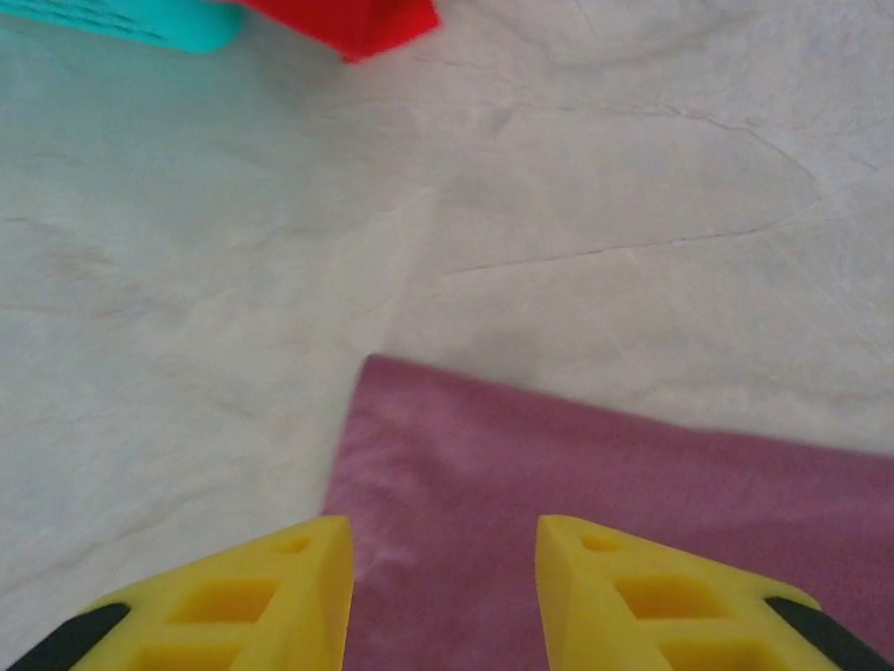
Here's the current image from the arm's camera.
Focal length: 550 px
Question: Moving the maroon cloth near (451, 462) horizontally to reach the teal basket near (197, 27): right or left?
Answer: left

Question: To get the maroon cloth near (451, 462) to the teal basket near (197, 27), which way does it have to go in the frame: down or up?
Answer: up

